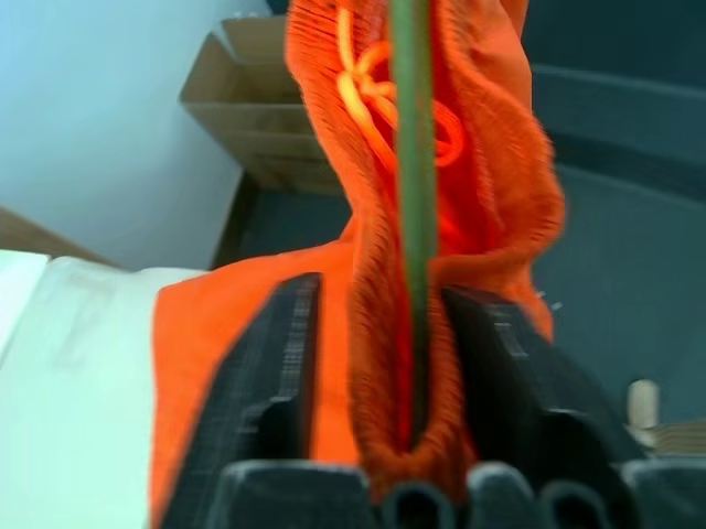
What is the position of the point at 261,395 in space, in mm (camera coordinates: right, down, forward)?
(-12, 19, 62)

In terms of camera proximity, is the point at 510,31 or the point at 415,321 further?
the point at 510,31

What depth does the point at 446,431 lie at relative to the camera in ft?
0.238

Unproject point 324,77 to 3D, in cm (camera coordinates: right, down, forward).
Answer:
(-0.6, -5.2, 12.1)

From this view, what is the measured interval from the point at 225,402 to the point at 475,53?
105 millimetres

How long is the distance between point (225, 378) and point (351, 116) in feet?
0.261

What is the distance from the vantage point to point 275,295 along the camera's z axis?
83 mm

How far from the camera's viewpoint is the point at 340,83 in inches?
4.67

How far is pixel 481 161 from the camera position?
108 millimetres

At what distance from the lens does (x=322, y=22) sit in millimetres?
124

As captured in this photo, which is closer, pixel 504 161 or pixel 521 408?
pixel 521 408

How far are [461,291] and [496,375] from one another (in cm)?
2.1

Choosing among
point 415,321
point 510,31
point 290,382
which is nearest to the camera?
point 290,382

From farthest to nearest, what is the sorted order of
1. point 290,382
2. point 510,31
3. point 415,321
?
point 510,31
point 415,321
point 290,382

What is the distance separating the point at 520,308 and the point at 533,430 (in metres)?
0.021

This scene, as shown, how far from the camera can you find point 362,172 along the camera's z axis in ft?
0.347

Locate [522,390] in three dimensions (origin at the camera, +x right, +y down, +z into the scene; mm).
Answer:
(26, 19, 64)

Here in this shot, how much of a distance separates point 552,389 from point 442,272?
3.5 centimetres

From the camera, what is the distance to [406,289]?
9.1 cm

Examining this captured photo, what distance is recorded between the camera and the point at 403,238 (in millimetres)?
93

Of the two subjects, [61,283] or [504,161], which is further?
[61,283]

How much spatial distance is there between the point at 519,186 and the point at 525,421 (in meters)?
0.059

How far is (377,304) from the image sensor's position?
0.086 meters
